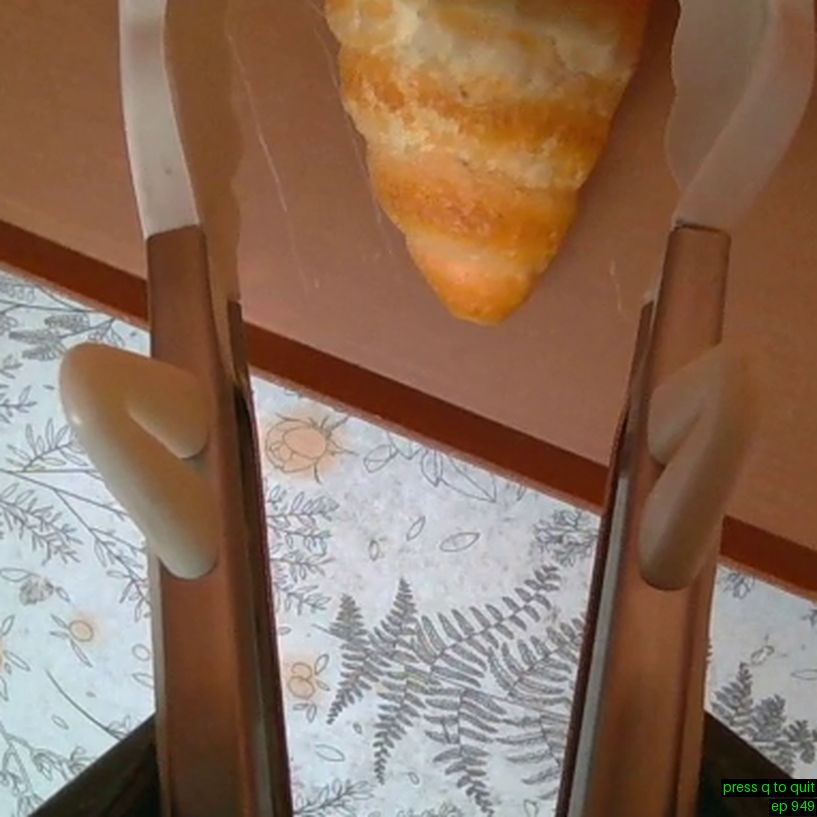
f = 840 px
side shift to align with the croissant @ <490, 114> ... 1.4 cm right
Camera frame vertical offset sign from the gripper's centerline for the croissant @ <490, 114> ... up
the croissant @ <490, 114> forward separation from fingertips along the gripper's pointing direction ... 10.9 cm
